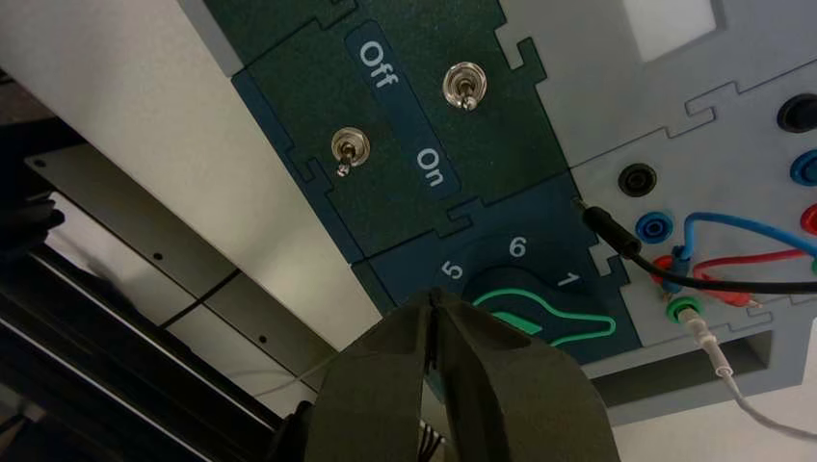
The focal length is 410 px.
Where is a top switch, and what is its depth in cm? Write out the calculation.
Position in the image: (463, 87)
Endpoints: (457, 107), (472, 63)
Span in pixels = sqrt((472 - 457)^2 + (107 - 63)^2) = 46 px
Real span: about 1.7 cm
Distance = focal length * real span / span in pixels = 410 * 1.7 / 46 = 15.2 cm
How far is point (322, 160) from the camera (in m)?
0.182
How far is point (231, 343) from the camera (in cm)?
44.6
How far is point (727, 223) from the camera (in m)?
0.166
